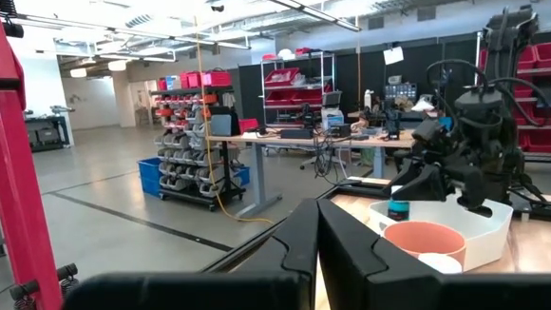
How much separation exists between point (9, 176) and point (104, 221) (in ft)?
10.731

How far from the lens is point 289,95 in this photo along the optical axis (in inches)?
201.67

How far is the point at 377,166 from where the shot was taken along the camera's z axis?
2.445 metres

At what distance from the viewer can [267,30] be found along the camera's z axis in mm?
5524

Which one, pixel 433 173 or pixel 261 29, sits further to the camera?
pixel 261 29

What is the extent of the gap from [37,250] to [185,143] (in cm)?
312.5

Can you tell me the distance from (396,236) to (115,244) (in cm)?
269.2

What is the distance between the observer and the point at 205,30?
218.64 inches

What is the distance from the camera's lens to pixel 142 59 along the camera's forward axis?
5.507 meters

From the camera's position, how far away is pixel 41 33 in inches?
200.73

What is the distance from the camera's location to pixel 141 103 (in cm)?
571.5

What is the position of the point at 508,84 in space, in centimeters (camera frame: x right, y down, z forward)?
(42.7, -13.0, 54.1)

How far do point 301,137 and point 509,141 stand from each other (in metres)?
1.894

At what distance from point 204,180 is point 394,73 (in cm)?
313.8

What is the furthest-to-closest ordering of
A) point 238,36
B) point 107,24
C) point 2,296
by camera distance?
1. point 238,36
2. point 107,24
3. point 2,296

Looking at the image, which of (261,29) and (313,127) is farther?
(261,29)

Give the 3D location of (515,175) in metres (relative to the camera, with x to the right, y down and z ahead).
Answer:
(0.501, 0.043, 0.613)

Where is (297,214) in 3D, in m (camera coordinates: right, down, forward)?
(0.007, 0.018, 0.090)

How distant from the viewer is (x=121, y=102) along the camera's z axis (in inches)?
222.62

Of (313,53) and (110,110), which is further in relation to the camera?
(110,110)

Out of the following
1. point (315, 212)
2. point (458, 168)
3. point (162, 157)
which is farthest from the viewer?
point (162, 157)

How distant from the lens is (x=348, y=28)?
4.933 meters

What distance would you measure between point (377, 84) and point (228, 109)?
2.646 m
